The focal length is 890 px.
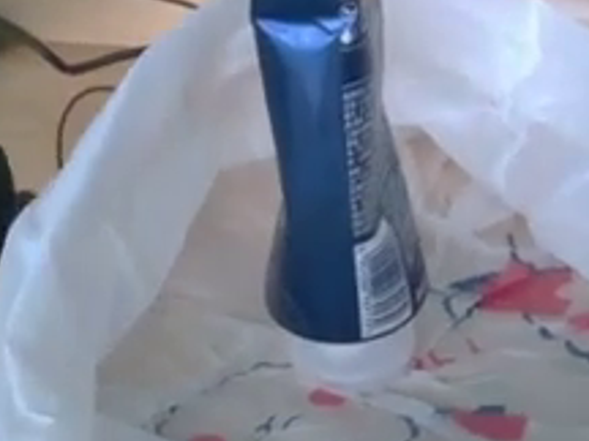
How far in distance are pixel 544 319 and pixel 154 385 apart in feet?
0.486

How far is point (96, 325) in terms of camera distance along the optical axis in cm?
29.2

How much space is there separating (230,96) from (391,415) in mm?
147

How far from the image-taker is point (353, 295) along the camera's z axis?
0.924 ft

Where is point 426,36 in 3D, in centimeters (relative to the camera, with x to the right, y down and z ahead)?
(5.7, -7.9, 38.6)

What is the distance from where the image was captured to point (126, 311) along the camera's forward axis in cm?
31.7

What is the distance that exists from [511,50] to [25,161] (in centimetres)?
27.3

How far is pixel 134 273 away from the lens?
0.328 metres

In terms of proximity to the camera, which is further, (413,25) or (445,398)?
(413,25)

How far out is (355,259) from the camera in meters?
0.273

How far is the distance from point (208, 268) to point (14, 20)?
0.385 metres

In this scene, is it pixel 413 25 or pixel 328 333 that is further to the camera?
pixel 413 25

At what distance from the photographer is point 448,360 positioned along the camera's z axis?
1.075 ft

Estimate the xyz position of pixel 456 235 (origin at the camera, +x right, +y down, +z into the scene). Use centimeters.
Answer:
(7.0, 0.7, 38.5)

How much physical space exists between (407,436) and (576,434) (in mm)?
55

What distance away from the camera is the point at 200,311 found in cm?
35.7

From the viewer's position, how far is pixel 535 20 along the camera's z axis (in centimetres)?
38.1

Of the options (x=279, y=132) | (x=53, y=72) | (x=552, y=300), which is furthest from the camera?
(x=53, y=72)

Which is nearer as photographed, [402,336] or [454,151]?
[402,336]

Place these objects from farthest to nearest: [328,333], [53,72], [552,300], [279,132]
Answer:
[53,72], [552,300], [328,333], [279,132]

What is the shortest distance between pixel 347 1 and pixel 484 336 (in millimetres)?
161

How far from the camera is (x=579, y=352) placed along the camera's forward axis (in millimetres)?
325

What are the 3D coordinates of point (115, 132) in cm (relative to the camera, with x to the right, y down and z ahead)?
(-6.1, -3.0, 30.6)
